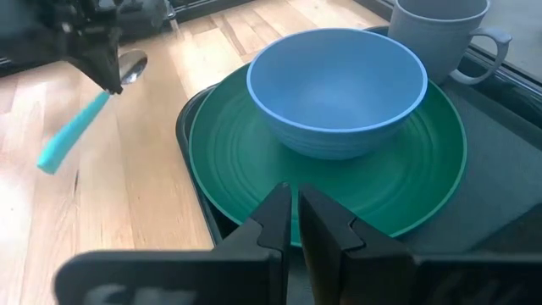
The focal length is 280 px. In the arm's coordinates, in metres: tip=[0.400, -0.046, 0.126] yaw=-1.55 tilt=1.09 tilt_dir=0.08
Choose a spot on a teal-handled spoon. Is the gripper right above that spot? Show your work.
Teal-handled spoon: pixel (132, 60)
Where the gripper would land: (307, 289)
Gap right in the image ≈ -0.201 m
Gap up in the image ≈ 0.267 m
Image right, in the arm's axes = (cos(yaw), sin(yaw)) = (cos(-1.55), sin(-1.55)) = (0.021, -1.000)
Image up, in the arm's axes = (-sin(yaw), cos(yaw)) = (1.000, 0.021)
Move = gap right × image right + gap up × image up = -0.201 × (0.021, -1.000) + 0.267 × (1.000, 0.021) = (0.263, 0.207) m
New position = tip + move = (0.400, -0.046) + (0.263, 0.207) = (0.663, 0.161) m
Length of the move = √(0.263² + 0.207²) = 0.335 m
Lined up (within 0.02 m)? 0.335 ≥ 0.02, so no
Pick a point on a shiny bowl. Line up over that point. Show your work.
Shiny bowl: pixel (337, 79)
Where the gripper would land: (307, 289)
Gap right in the image ≈ 0.050 m
Gap up in the image ≈ 0.196 m
Image right, in the arm's axes = (cos(yaw), sin(yaw)) = (cos(-1.55), sin(-1.55)) = (0.021, -1.000)
Image up, in the arm's axes = (-sin(yaw), cos(yaw)) = (1.000, 0.021)
Move = gap right × image right + gap up × image up = 0.050 × (0.021, -1.000) + 0.196 × (1.000, 0.021) = (0.197, -0.046) m
New position = tip + move = (0.400, -0.046) + (0.197, -0.046) = (0.597, -0.092) m
Length of the move = √(0.197² + (-0.046)²) = 0.202 m
Lined up before moving (within 0.02 m)? 0.202 ≥ 0.02, so no
